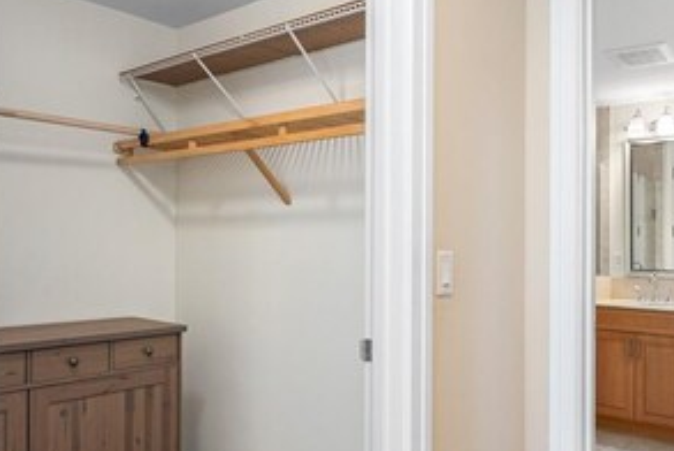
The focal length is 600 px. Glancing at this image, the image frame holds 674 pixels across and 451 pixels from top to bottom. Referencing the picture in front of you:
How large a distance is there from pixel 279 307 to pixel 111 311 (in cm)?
90

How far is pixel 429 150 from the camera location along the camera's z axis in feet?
4.90

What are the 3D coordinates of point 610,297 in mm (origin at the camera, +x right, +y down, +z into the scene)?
(2143, 567, 4407)

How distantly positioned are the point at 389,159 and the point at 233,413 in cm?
198

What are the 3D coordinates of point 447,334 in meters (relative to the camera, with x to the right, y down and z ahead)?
(0.30, 0.29, 1.57)

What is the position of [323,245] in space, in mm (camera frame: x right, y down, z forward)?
(-37, 89, 2664)

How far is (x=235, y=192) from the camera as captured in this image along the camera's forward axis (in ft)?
10.0

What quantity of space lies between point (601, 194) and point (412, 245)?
365 cm

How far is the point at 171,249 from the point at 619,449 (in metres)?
2.96

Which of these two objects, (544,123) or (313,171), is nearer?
(544,123)

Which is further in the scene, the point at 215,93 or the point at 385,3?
the point at 215,93

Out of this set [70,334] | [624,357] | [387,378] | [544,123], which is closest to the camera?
[387,378]

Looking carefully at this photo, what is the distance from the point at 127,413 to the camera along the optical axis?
273 centimetres

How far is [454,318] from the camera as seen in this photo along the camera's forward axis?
5.22 ft

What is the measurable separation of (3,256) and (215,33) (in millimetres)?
1430

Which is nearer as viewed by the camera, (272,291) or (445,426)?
(445,426)

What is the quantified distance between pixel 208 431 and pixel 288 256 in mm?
1058

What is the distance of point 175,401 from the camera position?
2868mm

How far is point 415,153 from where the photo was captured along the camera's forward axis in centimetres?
147

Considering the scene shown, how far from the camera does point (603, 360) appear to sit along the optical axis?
3.85m

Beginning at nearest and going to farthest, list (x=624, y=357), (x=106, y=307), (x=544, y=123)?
(x=544, y=123), (x=106, y=307), (x=624, y=357)

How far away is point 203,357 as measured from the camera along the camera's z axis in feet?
10.5

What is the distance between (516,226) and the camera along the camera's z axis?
185cm
